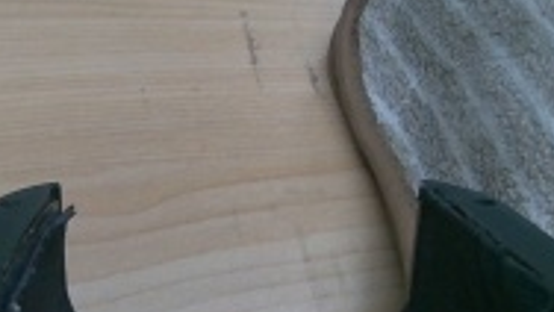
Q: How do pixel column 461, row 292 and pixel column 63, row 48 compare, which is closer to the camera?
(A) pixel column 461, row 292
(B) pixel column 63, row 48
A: A
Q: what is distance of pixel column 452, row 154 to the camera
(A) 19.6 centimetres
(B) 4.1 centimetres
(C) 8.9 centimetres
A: A
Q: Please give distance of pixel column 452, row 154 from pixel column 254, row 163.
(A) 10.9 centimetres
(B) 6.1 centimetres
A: B
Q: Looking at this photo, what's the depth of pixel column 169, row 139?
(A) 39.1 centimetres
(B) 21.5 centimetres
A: B
